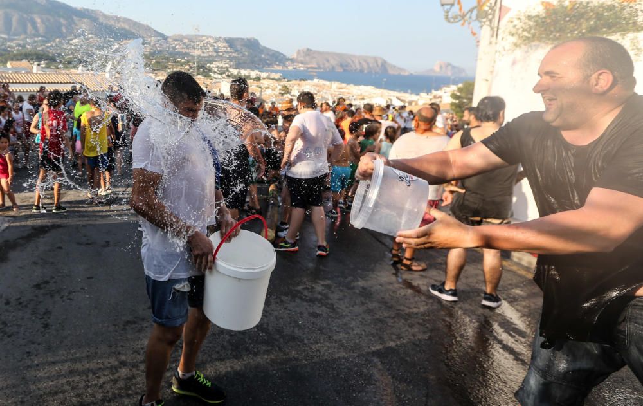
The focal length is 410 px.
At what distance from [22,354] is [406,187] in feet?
9.48

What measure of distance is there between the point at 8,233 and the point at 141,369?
145 inches

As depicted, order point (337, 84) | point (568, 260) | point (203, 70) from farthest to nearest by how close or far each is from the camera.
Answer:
point (337, 84)
point (203, 70)
point (568, 260)

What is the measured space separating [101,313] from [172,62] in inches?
85.9

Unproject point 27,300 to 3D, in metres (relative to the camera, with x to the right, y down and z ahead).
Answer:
(-2.62, 0.86, 3.64)

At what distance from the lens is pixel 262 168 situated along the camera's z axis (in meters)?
4.89

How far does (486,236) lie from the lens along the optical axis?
1.54 m

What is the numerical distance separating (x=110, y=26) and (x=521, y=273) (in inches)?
207

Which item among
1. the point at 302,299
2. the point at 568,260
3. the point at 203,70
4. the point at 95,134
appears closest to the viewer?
the point at 568,260

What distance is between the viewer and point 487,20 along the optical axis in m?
7.16

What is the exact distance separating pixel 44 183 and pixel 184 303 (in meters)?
5.48

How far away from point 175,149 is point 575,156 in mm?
1915

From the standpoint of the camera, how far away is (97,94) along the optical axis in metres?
2.58

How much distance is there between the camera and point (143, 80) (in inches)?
87.3

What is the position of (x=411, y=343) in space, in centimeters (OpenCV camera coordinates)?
(77, 120, 350)

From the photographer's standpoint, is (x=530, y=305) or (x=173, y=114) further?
(x=530, y=305)

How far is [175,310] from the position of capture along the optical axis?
2205mm

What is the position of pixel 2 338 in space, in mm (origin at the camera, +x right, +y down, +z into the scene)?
(-2372, 1010, 3047)

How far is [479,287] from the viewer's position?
479 cm

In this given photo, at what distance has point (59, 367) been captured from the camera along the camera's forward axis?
9.12 ft

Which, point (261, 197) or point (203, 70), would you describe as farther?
point (261, 197)

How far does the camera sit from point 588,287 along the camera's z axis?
1852 millimetres

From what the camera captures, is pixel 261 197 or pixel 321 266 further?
pixel 261 197
